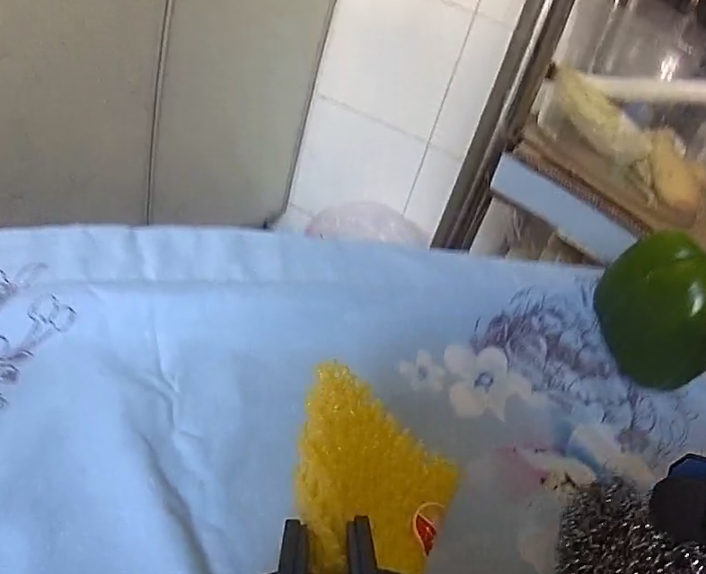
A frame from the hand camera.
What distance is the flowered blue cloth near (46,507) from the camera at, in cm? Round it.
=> about 15 cm
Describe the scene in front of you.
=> A light blue cloth with a floral pattern covers the surface in front of you, and a yellow mesh-like item lies by your gripper's dark fingers. A green pepper and a silvery scouring pad are on the right. Behind the surface are pale tiles, plain panels and a shelf holding some items.
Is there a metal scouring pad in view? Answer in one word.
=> Yes
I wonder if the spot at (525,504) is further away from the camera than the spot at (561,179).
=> no
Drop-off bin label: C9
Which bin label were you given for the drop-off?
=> The drop-off bin label is C9.
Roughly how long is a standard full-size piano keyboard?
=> About 1.2 metres
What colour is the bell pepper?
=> Dark green
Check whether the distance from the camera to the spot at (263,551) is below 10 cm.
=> no
